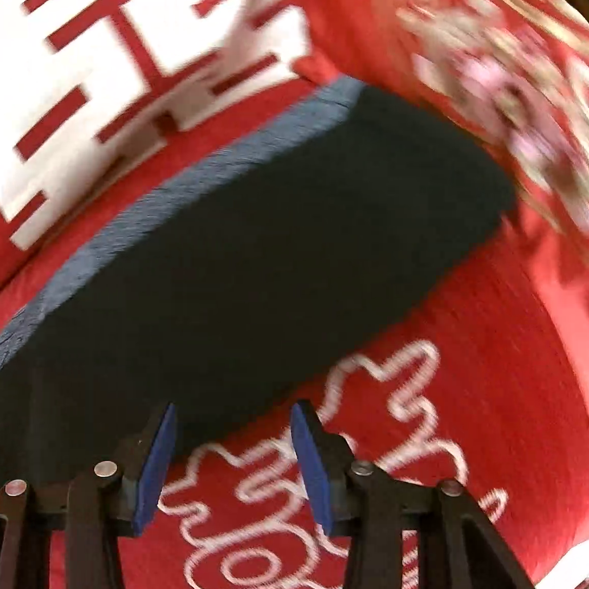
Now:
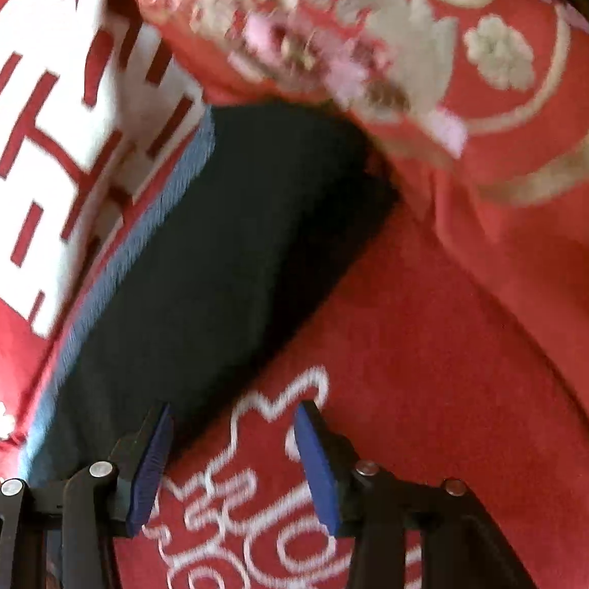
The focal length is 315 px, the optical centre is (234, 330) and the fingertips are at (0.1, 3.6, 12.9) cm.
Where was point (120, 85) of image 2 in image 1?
[247, 10]
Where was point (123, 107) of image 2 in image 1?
[237, 32]
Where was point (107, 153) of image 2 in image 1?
[195, 68]
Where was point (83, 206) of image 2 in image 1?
[140, 112]
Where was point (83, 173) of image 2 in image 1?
[161, 77]
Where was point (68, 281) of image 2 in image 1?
[77, 190]
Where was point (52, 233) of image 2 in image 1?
[86, 129]
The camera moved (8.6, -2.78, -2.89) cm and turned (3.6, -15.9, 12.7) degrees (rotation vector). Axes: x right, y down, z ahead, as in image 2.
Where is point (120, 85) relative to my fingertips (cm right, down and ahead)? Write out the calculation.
Match in image 1: (247, 10)
Lens distortion: too large to triangulate
Estimated depth ≈ 18.9 cm
Right of the camera ≈ -9.5 cm
Down from the camera ≈ -20.3 cm
From the fingertips = (right, down, depth) - fingertips = (-9.5, -20.3, 18.9) - (0.1, 3.6, 12.9) = (-9.6, -23.9, 6.0) cm
Would the fingertips close on that exact spot? no
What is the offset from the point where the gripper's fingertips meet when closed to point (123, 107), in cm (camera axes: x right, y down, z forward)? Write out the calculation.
Match in image 1: (237, 32)
Lens distortion: large, but it has little effect on this depth
Corrected for the turn = (237, 32) rotated by (-3.6, 15.9, -12.7) degrees = (261, 61)
Shift in x = 261 - 123 = 138 px
Pixels from centre = 261 - 234 = 27 px
Depth = (focal length × move right - pixels from centre × move ahead) / shift = (315 × 8.6 - 27 × (-2.89)) / 138 = (2709 - (-78.03)) / 138 = 2787.03 / 138 = 20.2 cm
Right of the camera ≈ -9.3 cm
Down from the camera ≈ -18.6 cm
From the fingertips = (right, down, depth) - fingertips = (-9.3, -18.6, 20.2) - (0.1, 3.6, 12.9) = (-9.4, -22.2, 7.3) cm
Would the fingertips close on that exact spot? no
